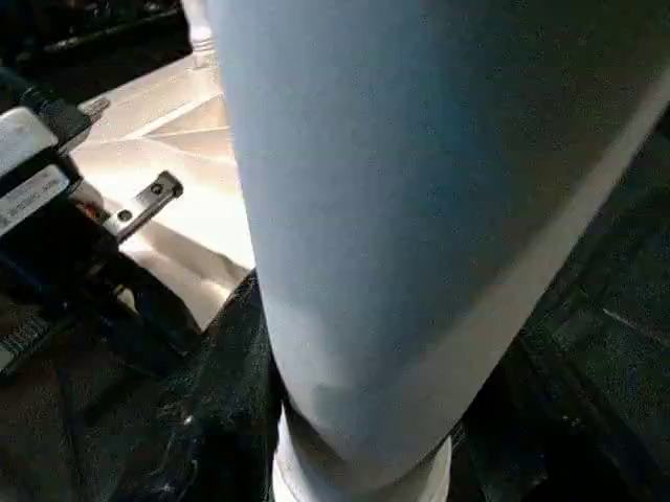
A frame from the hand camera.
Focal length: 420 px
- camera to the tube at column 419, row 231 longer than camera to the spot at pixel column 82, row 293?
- No.
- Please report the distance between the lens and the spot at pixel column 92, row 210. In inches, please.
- 8.8 in.
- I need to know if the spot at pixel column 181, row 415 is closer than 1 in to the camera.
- No.
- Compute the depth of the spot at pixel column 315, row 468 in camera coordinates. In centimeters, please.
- 8.8 cm.
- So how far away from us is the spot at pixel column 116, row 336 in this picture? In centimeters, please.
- 22.2 cm.
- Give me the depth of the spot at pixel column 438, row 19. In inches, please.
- 1.4 in.
